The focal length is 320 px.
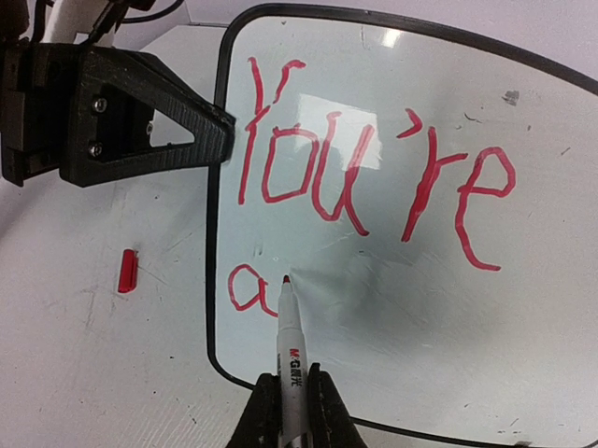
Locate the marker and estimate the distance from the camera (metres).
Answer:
[291,350], 0.099 metres

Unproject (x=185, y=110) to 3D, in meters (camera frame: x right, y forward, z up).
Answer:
(-0.044, 0.122, 0.048)

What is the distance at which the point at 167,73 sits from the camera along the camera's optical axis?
13.3 cm

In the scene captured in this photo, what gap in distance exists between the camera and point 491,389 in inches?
5.41

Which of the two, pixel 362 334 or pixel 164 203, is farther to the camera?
pixel 164 203

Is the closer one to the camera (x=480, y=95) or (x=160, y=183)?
(x=480, y=95)

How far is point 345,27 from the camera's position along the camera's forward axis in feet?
0.326

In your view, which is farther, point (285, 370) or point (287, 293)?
point (287, 293)

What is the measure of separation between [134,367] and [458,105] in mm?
279

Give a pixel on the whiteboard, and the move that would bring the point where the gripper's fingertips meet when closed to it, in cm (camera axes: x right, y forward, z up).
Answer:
[523,355], offset (11.5, 3.0, -1.3)

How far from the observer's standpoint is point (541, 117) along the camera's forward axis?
0.087m

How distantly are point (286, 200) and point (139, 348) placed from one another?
0.645 feet

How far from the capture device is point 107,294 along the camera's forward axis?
0.265 m

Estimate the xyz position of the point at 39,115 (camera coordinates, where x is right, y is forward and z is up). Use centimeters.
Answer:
(-11.2, 10.6, 5.0)

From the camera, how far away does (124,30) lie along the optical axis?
51.7 centimetres

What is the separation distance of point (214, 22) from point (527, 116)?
0.722 meters

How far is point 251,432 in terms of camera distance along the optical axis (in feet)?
0.204

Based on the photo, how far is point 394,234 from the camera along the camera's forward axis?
125mm

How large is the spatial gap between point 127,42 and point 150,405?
0.663 metres
